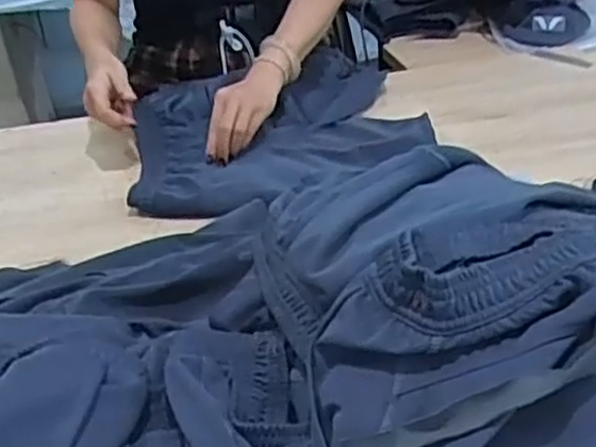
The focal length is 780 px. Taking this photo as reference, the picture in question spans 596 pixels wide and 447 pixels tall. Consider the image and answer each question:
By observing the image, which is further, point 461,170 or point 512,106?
point 512,106

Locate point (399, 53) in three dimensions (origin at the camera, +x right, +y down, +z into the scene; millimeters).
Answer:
(177, -296, 1365)

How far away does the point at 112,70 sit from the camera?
39.08 inches

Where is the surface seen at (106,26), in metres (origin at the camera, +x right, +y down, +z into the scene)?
(-0.279, -0.288, 1.132)

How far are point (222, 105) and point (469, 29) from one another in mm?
589

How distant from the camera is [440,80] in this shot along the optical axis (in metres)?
1.143

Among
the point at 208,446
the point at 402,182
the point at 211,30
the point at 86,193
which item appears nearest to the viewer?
the point at 208,446

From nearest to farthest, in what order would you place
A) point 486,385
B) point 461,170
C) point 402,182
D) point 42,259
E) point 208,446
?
point 486,385
point 208,446
point 402,182
point 461,170
point 42,259

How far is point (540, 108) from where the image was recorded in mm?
1063

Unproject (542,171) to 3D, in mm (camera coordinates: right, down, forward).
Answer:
(294, -62, 943)

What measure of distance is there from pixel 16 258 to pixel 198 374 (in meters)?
0.403

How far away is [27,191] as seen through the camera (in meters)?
0.966

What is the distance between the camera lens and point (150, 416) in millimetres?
566

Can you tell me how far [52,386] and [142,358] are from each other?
118 mm

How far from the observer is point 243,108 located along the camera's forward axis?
0.995 meters

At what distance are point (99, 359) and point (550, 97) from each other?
0.774m

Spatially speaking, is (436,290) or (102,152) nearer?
(436,290)

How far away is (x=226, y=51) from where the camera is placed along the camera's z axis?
1199mm

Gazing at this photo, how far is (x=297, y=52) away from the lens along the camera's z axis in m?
1.071

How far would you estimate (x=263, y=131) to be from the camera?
3.415ft

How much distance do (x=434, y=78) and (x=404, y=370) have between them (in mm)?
757

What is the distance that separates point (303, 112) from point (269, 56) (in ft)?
0.291
